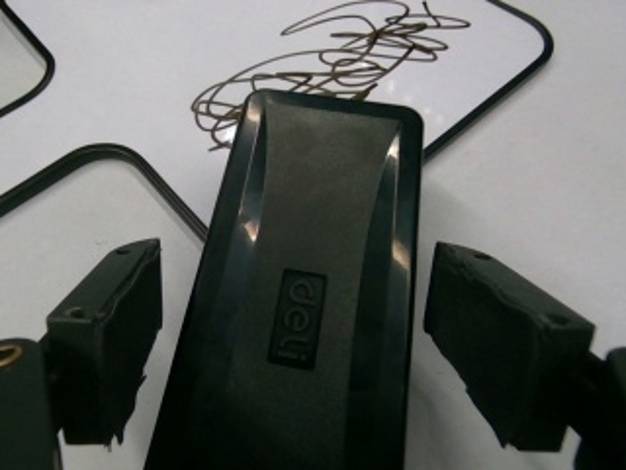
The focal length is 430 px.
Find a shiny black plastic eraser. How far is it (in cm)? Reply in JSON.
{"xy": [308, 284], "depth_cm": 8.2}
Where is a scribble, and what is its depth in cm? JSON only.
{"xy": [337, 59], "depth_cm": 16.9}
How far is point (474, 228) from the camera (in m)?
0.13
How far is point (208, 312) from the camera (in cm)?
8.2
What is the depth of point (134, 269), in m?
0.08
